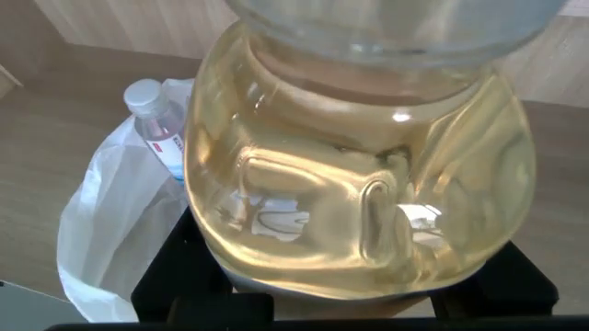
- Can you tell how far the spot at pixel 38,188 is from the camera? I need it in mm. Number only.
= 479
- camera to the spot at pixel 98,212 distance pls
I need it in mm. Number only.
= 396
- the spot at pixel 163,133 or the spot at pixel 568,227 nearer to camera
= spot at pixel 163,133
- Quick one: depth of the spot at pixel 559,232? I need it in mm. Number only.
= 401
- Find the distance between the spot at pixel 139,161 and the spot at pixel 163,133. I need it in mm. Number only.
= 124
